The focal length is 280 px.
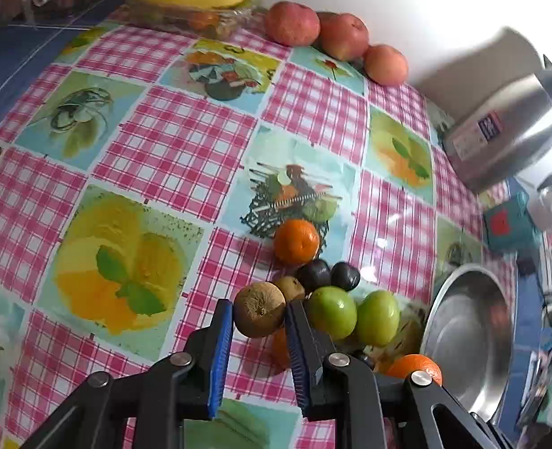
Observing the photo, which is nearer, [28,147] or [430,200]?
[28,147]

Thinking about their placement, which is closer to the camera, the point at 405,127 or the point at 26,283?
the point at 26,283

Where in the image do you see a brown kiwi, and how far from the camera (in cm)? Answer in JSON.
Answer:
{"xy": [260, 314], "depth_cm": 11.1}

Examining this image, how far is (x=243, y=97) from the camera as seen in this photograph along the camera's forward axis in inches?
10.61

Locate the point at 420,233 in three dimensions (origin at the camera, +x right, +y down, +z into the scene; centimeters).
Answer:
(16.7, 0.9, 28.7)

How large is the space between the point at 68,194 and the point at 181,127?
122 mm

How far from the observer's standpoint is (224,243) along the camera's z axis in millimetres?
217

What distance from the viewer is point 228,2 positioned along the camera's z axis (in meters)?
0.255

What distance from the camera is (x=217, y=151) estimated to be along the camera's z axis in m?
0.241

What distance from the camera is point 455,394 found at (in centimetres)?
23.7

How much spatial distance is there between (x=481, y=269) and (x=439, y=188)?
0.400 feet

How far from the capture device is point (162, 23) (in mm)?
273

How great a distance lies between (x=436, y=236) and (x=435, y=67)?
0.298 m

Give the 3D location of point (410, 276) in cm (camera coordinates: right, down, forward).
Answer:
(14.4, 5.3, 26.4)

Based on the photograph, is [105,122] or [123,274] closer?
[123,274]

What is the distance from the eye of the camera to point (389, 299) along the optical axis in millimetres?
210

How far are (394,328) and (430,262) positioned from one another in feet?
0.388

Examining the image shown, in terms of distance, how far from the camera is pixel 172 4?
241mm
